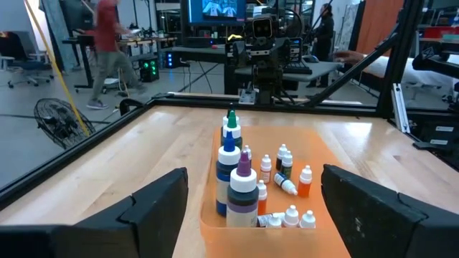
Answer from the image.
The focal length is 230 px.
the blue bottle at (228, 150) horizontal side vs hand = Left.
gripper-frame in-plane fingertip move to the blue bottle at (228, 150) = 1.5cm left and 6.4cm down.
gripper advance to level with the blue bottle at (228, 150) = 16.3cm.
